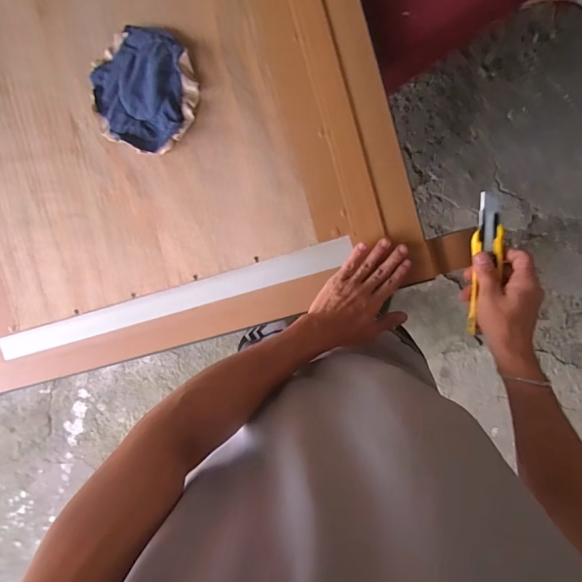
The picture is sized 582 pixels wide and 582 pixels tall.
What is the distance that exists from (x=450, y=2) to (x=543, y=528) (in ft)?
2.532

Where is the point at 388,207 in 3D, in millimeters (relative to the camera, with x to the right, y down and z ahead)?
(132, -114, 514)

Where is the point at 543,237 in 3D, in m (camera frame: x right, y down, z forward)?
(0.816, -0.172, 1.222)

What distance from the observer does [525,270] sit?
1.367ft

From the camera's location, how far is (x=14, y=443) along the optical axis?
159.7 cm

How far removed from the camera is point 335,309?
1.609 ft

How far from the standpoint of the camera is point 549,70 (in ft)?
3.799

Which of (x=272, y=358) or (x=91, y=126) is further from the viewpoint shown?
(x=91, y=126)

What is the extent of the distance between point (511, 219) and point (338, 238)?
3.175 ft

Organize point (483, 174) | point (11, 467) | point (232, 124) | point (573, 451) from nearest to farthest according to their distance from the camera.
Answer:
point (573, 451)
point (232, 124)
point (483, 174)
point (11, 467)

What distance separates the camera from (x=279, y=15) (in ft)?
1.668

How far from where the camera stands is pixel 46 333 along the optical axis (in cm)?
60.8

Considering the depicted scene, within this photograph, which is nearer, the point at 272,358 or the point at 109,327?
the point at 272,358

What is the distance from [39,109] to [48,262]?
230 millimetres

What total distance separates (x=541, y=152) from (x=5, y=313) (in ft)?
4.811

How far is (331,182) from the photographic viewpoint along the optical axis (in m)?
0.522

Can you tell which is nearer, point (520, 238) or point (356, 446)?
point (356, 446)

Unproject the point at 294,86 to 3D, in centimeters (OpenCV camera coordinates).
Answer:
(0.5, -27.7, 51.4)

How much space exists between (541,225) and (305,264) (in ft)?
3.473

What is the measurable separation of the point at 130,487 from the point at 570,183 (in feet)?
4.724

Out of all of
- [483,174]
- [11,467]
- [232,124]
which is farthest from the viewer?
[11,467]

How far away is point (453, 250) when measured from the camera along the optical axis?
514mm

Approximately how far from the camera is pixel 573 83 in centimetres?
115.1
